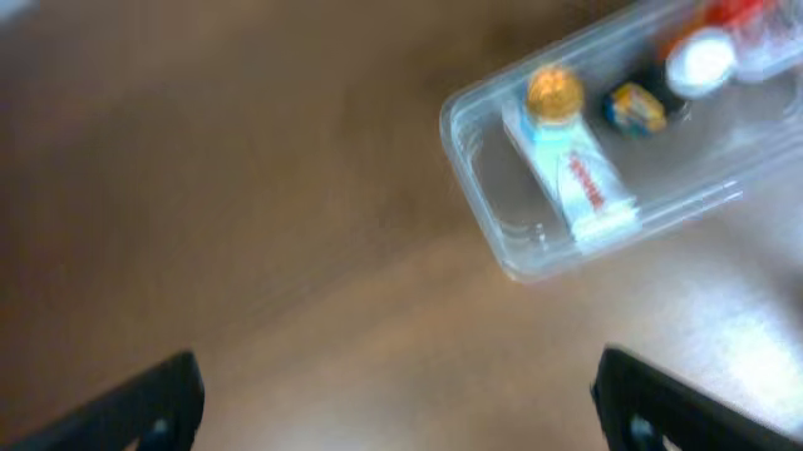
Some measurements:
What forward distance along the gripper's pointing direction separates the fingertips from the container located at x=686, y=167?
0.276 meters
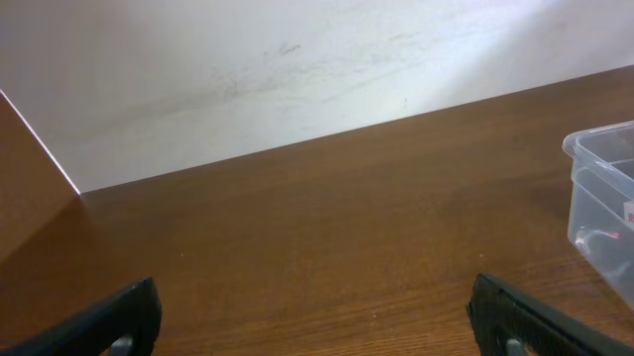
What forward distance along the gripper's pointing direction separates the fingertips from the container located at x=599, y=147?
0.171 meters
